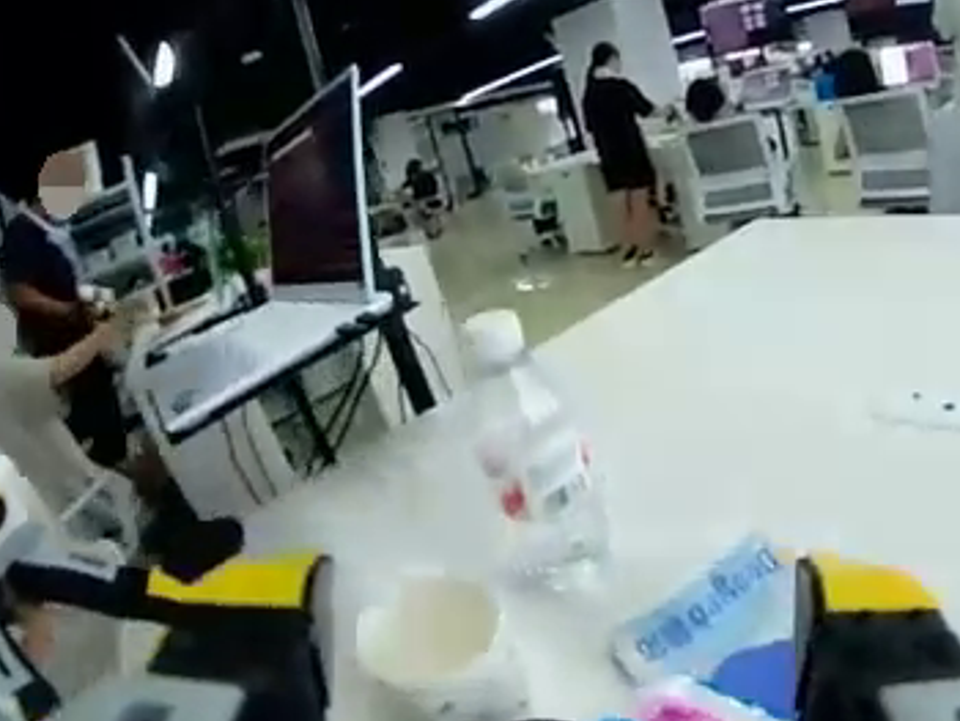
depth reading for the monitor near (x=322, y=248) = 62.3 centimeters
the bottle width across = 5.7 centimeters
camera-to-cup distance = 22.9 centimeters
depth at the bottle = 29.6 centimeters
